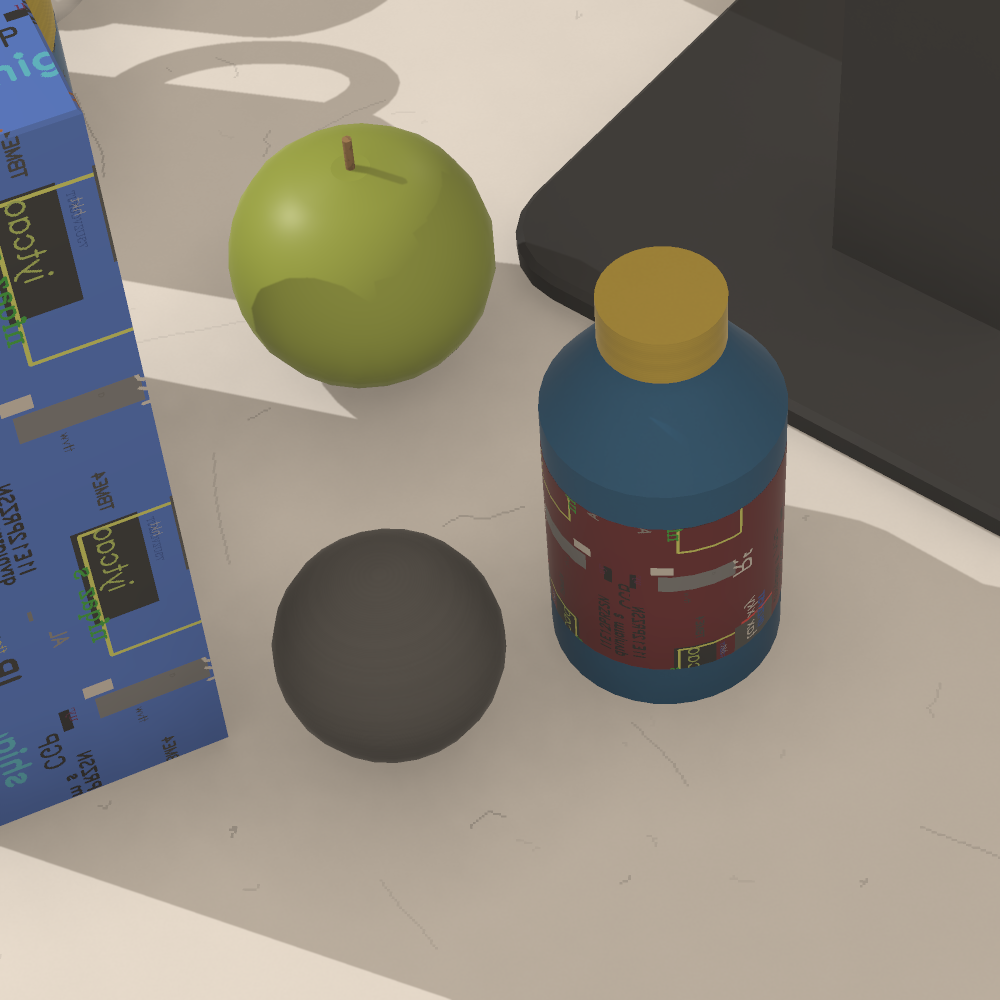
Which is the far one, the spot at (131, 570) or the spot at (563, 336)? spot at (563, 336)
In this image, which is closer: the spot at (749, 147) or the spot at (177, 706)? spot at (177, 706)
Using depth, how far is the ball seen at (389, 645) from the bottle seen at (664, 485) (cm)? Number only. 7.5
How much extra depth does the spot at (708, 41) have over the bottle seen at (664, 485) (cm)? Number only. 20.2
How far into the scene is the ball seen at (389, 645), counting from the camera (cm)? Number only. 65.2
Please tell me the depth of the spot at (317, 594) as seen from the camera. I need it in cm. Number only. 66.1
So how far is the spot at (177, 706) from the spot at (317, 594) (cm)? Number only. 5.0
